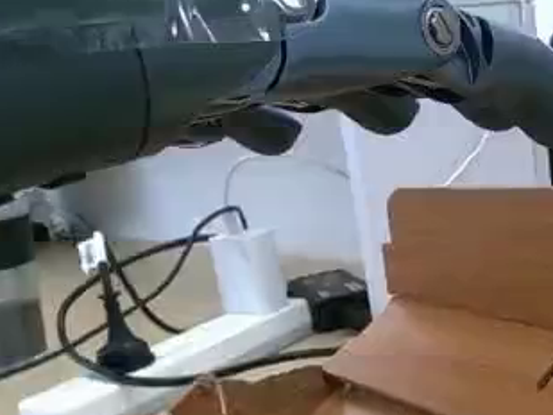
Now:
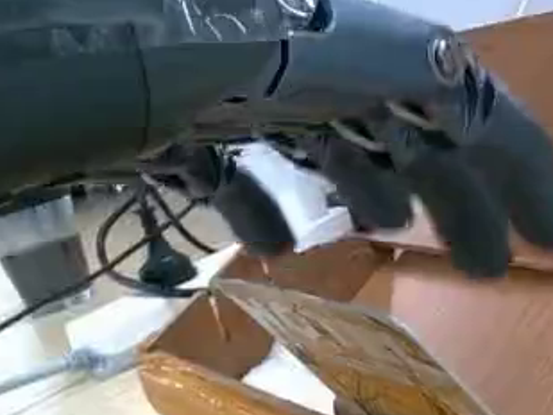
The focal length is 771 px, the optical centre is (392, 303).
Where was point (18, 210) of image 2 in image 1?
out of view
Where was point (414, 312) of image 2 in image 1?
out of view
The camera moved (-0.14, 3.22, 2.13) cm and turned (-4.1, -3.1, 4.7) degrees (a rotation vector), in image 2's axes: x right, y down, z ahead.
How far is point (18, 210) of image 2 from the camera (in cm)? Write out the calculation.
In image 1: out of view, so can't triangulate
Estimated depth ~ 62.8 cm
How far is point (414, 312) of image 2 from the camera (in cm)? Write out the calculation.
In image 1: out of view, so can't triangulate
Estimated depth ~ 27.4 cm
